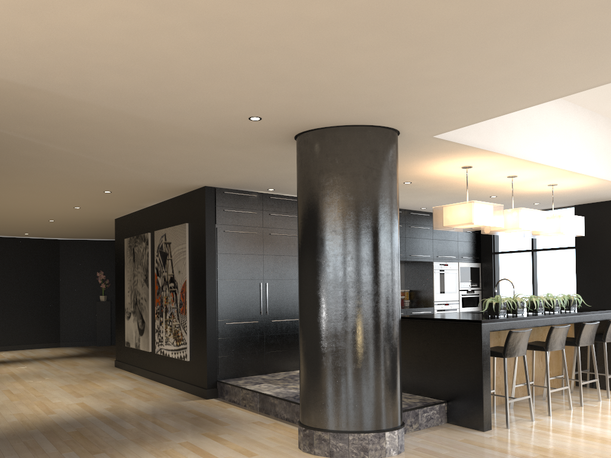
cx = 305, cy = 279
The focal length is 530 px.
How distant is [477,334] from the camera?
16.7 ft

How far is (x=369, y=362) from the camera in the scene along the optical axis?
4.31 m

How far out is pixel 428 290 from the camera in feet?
31.1

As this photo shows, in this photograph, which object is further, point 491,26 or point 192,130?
point 192,130

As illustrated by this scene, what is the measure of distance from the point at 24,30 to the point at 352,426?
347cm

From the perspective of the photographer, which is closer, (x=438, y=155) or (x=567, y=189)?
(x=438, y=155)

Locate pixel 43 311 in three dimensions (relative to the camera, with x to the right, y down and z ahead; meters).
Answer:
(-6.50, 0.80, 13.08)

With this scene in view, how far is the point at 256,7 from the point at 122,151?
2.96 metres

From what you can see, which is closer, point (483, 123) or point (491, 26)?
point (491, 26)

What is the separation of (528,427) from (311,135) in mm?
3495

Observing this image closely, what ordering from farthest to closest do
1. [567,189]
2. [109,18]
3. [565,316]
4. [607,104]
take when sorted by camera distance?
[567,189], [607,104], [565,316], [109,18]

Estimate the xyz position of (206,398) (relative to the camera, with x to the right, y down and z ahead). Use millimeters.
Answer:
(-1265, 1519, 6707)

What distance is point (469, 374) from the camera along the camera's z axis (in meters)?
5.17

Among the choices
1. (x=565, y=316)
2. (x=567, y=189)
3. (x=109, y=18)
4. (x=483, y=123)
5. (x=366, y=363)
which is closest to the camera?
(x=109, y=18)

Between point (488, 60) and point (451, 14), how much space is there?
0.65m

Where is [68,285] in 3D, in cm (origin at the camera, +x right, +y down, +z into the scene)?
(-601, 15, 1338)

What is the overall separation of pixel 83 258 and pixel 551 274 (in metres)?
10.9

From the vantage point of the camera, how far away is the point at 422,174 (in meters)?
6.27

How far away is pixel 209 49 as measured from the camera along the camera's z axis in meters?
2.94

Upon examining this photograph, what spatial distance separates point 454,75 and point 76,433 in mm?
4643

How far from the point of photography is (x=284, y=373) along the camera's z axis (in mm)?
7352

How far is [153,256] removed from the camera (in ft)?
27.0

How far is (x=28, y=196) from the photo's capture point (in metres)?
7.37
